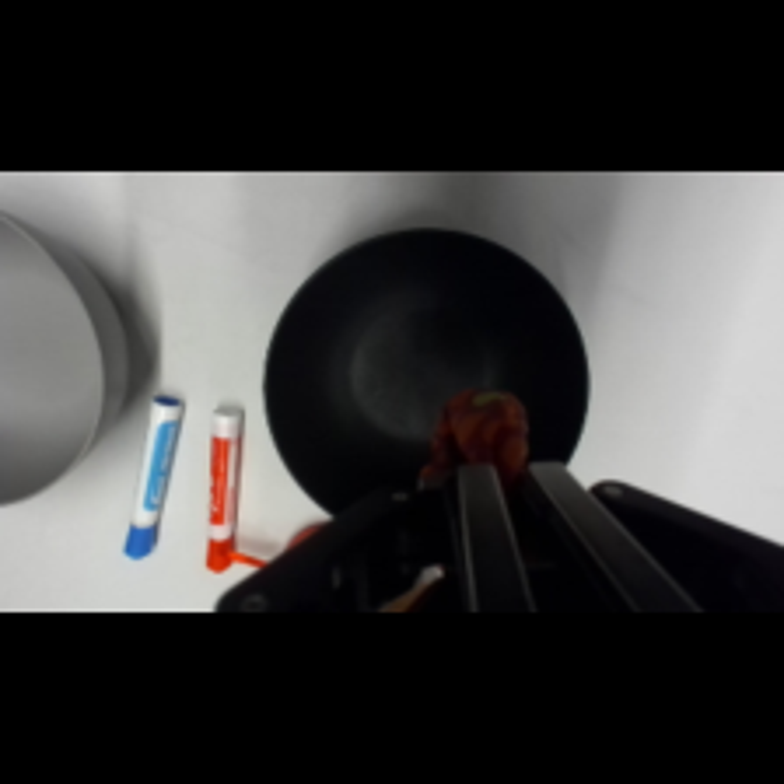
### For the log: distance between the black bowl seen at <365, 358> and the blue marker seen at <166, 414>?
137mm.

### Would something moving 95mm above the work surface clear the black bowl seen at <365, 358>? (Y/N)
Y.

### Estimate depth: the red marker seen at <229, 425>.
282mm.

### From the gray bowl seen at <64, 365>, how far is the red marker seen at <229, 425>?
121mm.

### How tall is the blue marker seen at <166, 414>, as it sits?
18mm.

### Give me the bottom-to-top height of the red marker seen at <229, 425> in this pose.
17mm.

